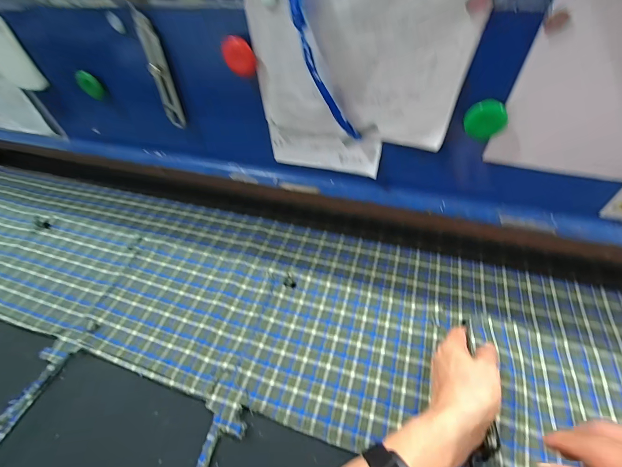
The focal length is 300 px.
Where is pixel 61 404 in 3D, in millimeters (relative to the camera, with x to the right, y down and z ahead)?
(-343, 235, 410)

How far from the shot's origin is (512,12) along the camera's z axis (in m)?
0.249

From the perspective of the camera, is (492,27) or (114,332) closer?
(492,27)

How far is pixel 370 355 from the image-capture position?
15.57 inches

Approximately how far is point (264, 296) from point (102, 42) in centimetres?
41.4

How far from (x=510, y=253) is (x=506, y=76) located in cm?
29.8

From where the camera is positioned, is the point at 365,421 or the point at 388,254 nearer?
the point at 365,421

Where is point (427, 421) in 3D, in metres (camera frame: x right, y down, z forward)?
(0.110, 0.177, 0.280)

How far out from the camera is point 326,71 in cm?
33.0

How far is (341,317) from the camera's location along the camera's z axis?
17.03 inches

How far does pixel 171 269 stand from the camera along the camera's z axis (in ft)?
1.681

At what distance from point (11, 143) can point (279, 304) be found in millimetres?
681

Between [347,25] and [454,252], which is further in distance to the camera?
[454,252]

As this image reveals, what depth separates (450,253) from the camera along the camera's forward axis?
48.9 centimetres

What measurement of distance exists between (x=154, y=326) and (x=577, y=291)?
2.045 ft

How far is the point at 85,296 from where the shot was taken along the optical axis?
493 millimetres

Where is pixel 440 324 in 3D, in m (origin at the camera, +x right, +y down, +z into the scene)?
(0.176, 0.124, 0.408)

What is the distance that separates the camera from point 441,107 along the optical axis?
316mm

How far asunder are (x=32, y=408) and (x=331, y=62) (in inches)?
22.87

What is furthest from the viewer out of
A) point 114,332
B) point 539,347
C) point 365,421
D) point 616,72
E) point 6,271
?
point 6,271

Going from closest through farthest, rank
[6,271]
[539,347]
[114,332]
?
[539,347] → [114,332] → [6,271]

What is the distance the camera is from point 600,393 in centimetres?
34.9

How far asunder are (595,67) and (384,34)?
0.185m
